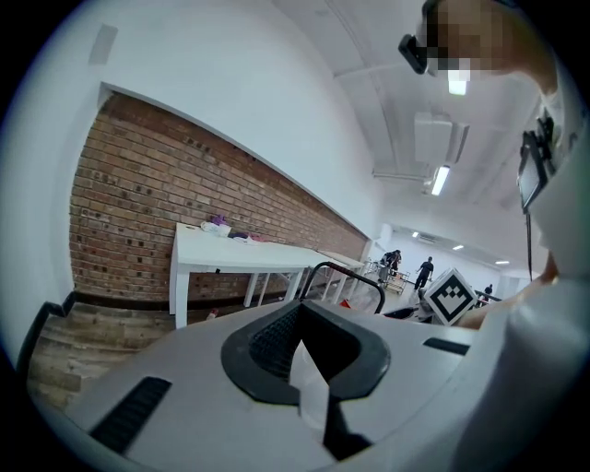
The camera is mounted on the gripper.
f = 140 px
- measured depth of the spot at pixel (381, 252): 5.05 m
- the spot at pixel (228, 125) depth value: 0.73 m
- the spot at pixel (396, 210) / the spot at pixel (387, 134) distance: 2.60 m
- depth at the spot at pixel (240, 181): 1.05 m
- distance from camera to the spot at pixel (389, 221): 3.90 m
